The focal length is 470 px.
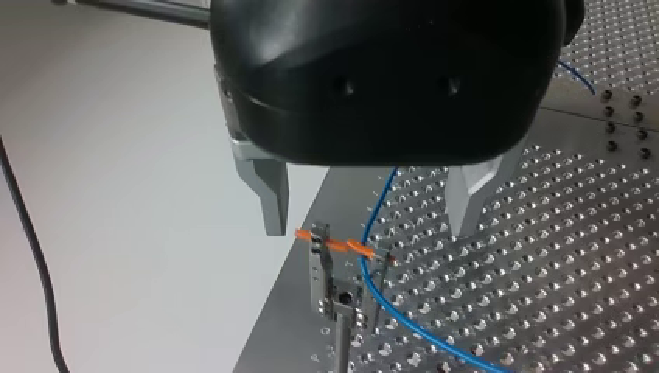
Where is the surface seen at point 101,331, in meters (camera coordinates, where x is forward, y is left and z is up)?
(0.331, 0.163, -0.091)

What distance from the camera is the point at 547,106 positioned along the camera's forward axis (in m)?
0.51

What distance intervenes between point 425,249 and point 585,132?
0.769 feet

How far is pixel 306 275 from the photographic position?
364 millimetres

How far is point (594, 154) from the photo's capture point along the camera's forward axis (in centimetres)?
46.1

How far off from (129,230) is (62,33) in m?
0.36

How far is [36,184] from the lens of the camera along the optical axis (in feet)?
1.39

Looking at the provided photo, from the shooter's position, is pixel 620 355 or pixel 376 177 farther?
pixel 376 177

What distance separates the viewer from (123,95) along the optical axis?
0.51 meters

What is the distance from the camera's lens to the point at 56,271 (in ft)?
1.19

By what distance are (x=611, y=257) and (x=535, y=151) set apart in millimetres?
127

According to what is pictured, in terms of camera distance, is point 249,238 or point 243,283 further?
point 249,238

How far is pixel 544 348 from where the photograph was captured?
32.7 centimetres

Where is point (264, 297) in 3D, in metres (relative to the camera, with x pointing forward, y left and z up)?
(0.352, 0.052, -0.072)

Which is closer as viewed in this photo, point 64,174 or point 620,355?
point 620,355

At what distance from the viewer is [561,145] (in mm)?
470

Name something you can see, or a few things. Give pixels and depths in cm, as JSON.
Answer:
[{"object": "clip", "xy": [320, 241], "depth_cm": 18.5}]

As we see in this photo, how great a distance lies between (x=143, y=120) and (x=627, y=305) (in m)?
0.46
